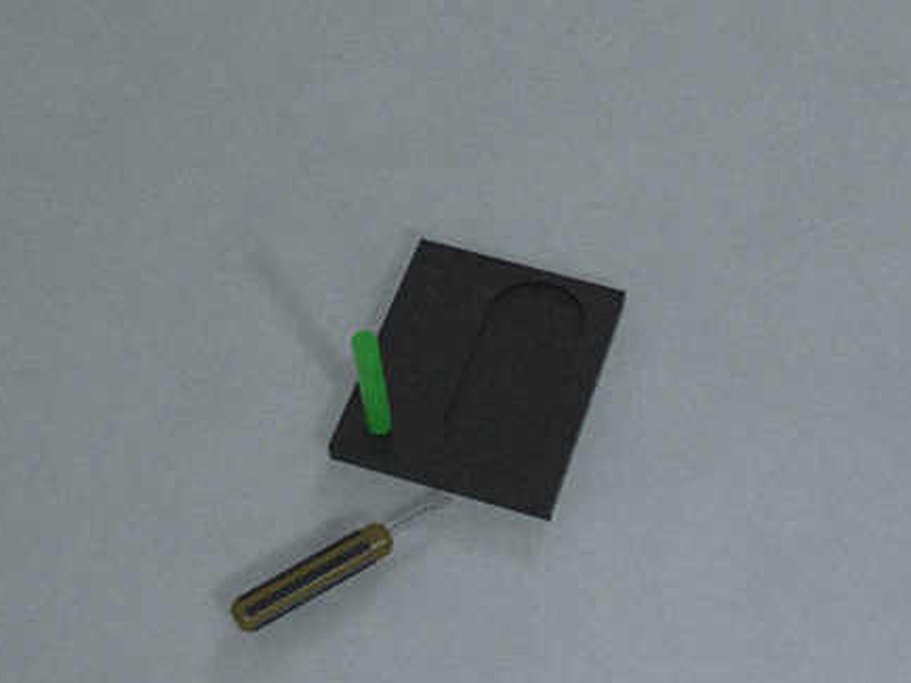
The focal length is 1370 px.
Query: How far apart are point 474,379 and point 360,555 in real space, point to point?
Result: 10cm
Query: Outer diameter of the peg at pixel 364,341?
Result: 1cm
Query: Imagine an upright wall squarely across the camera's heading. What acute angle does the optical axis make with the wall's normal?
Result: 56°
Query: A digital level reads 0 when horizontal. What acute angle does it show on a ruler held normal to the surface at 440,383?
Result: 90°
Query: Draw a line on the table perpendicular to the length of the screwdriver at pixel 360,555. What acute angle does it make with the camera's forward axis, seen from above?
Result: 31°
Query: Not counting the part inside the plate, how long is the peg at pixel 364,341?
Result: 6cm
